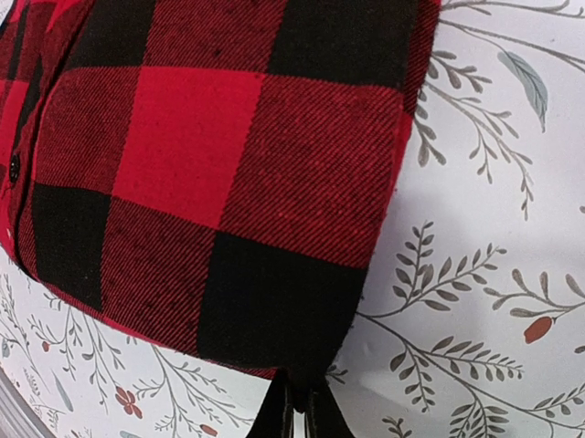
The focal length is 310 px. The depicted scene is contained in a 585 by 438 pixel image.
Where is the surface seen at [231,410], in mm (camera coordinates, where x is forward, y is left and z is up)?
(104, 24, -75)

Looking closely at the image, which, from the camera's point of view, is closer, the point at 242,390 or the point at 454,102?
the point at 454,102

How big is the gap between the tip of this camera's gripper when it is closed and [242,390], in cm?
2.5

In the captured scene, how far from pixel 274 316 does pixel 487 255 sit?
6.3cm

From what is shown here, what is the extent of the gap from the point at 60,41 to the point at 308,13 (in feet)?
0.33

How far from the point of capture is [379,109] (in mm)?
66

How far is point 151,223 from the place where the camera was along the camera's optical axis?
79mm

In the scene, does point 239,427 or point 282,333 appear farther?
point 239,427

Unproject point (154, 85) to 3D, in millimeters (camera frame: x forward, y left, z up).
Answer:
(76, 39, 37)

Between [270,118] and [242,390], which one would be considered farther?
[242,390]

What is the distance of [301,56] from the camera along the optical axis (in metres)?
0.07

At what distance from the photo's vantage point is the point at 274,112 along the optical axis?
70 mm

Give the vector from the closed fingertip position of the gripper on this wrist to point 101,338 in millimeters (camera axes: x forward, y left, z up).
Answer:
(29, 94, -6)

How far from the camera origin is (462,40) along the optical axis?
0.254ft

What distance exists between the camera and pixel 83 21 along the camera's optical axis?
85 millimetres

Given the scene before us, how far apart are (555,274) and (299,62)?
0.10 m

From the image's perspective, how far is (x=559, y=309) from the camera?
0.07m

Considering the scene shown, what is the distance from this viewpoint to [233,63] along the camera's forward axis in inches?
2.79

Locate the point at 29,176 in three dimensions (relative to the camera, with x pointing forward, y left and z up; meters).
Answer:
(0.087, 0.099, 0.015)

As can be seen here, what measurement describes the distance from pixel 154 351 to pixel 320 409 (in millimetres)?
80

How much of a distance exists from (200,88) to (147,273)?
0.05 metres

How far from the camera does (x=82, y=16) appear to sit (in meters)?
0.08

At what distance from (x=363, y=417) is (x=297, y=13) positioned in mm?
125

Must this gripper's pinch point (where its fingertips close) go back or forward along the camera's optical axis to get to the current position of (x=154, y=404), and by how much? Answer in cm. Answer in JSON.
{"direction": "forward", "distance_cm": 2.2}

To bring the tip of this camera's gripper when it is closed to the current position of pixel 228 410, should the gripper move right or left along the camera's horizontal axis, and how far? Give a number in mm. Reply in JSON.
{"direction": "left", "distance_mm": 27}
